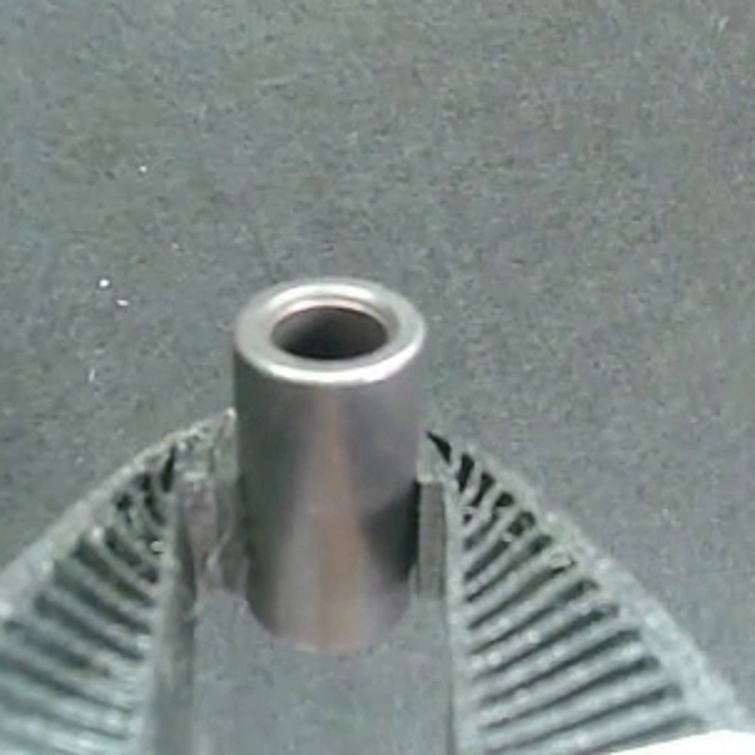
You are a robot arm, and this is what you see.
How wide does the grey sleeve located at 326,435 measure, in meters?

0.018 meters

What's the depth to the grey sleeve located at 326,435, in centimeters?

11.1 centimeters

